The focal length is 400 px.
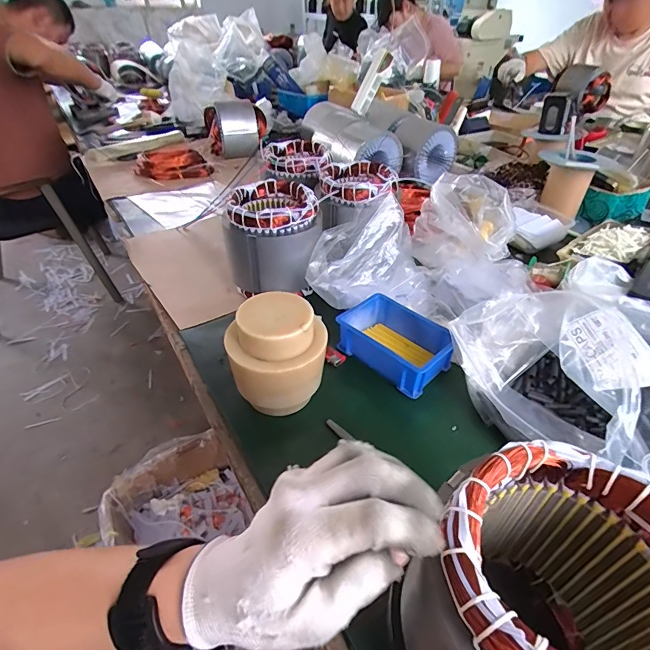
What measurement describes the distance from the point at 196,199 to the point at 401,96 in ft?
2.89

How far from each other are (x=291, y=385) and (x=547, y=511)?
25.8 cm

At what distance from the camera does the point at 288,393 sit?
17.71 inches

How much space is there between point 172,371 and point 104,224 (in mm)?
1293

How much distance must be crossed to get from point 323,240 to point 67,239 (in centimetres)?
234.5

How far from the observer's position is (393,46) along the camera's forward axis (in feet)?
5.63

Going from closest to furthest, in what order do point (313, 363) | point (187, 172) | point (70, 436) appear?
1. point (313, 363)
2. point (187, 172)
3. point (70, 436)

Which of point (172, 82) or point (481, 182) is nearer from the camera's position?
point (481, 182)

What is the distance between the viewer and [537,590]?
1.087 ft

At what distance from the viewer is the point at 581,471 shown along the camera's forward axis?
26.0 centimetres

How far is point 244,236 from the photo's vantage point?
2.027 ft

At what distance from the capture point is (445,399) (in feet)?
1.81

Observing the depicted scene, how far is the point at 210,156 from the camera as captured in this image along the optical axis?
4.233 ft

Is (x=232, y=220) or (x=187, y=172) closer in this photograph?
(x=232, y=220)

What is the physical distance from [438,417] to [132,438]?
1252 mm

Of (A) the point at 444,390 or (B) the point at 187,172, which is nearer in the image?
(A) the point at 444,390

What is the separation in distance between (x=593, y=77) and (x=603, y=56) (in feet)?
1.16

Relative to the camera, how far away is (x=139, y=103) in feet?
6.10

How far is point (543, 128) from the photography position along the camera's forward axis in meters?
1.06

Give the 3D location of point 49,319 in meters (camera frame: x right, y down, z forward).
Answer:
(-1.292, -0.025, 1.900)

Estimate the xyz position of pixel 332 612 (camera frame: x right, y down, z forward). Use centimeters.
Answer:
(0.4, 13.3, 18.6)

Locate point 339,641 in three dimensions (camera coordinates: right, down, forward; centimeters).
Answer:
(1.2, 25.1, 32.2)

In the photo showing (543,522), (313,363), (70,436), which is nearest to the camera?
(543,522)
